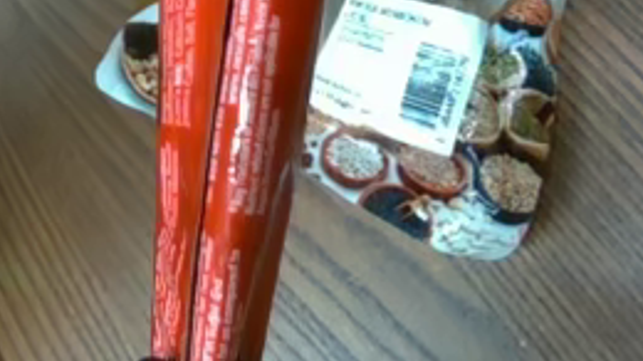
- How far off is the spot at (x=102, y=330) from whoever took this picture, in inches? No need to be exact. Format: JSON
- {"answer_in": 13}
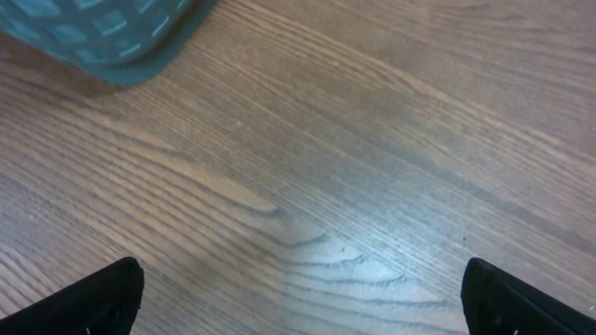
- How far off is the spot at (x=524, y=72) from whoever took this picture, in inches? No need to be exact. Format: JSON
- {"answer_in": 11}
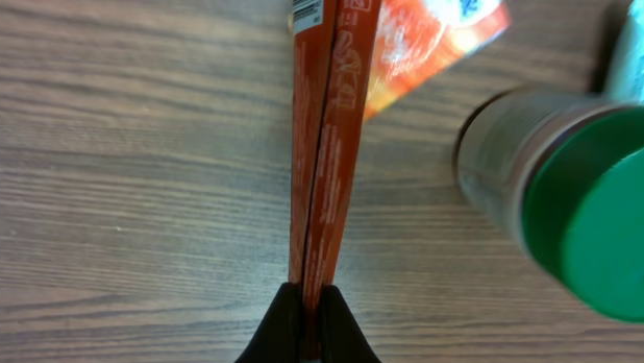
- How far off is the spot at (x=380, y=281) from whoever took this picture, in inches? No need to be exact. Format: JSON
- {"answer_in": 8}
